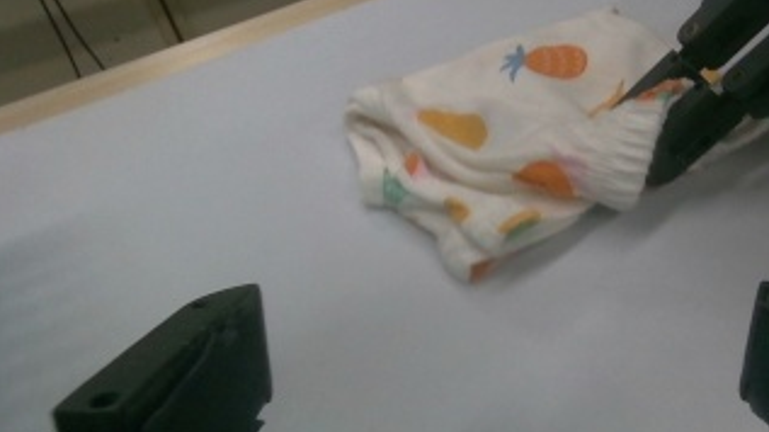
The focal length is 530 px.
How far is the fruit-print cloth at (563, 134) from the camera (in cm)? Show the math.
Actual size ~ 12.2 cm
Endpoints: (368, 202), (675, 95)
Apparent size = sqrt((675 - 368)**2 + (202 - 95)**2) = 325 px
Depth = focal length * actual size / apparent size = 530 * 12.2 / 325 = 19.9 cm
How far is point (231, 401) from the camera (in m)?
0.080
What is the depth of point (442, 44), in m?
0.307
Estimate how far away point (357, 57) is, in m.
0.305
